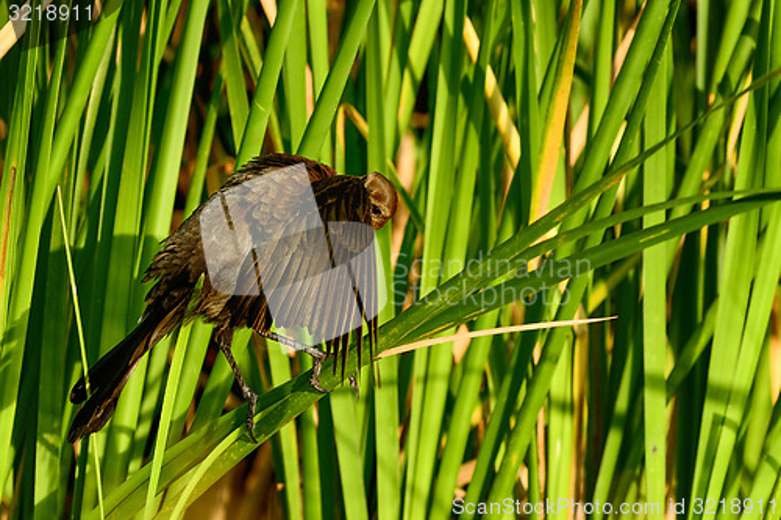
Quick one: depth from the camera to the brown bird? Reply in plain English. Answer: Looks like 733 mm.
